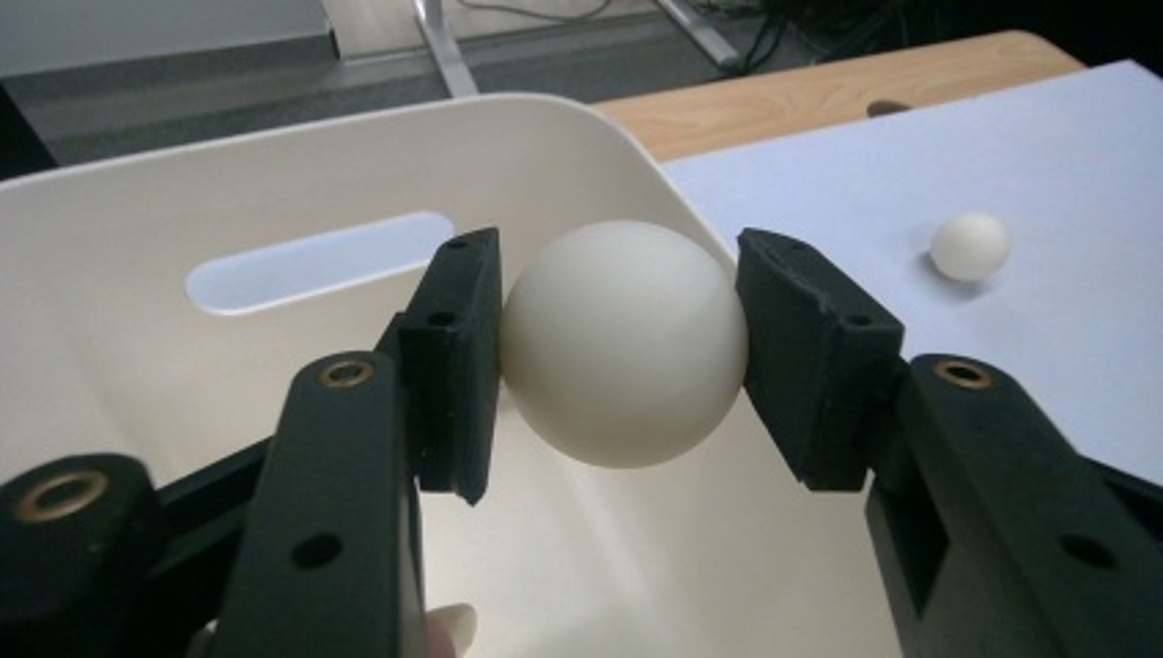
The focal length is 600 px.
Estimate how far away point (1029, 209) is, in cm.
40.4
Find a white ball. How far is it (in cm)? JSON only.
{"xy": [624, 341], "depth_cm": 10.0}
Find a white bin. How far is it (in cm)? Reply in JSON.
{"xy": [168, 341], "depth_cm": 18.6}
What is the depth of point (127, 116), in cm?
141.4
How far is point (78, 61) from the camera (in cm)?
145.4
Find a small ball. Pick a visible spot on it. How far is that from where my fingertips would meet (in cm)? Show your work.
Where the fingertips would meet: pixel (607, 303), depth ≈ 10.8 cm
Small ball: pixel (969, 245), depth ≈ 33.3 cm
Forward = object depth - fingertip depth = 33.3 - 10.8 = 22.5 cm
Right of the fingertips ≈ 21.4 cm
Down from the fingertips ≈ -4.3 cm
Distance = √(forward² + right² + down²) = √(22.5² + 21.4² + (-4.3)²) = 31.3 cm
